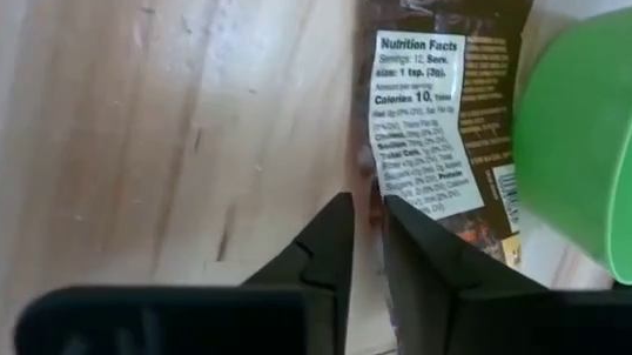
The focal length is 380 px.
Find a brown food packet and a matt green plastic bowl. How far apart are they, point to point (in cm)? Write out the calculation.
Brown food packet: at (444, 25), depth ≈ 12.4 cm
Matt green plastic bowl: at (611, 126), depth ≈ 11.6 cm
Gap across the image ≈ 5.9 cm
Depth gap = 12.4 - 11.6 = 0.8 cm
Total distance = √(gap across the image² + depth gap²) = √(5.9² + 0.8²) = 6.0 cm
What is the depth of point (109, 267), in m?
0.09
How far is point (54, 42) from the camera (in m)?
0.07
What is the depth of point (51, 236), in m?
0.08
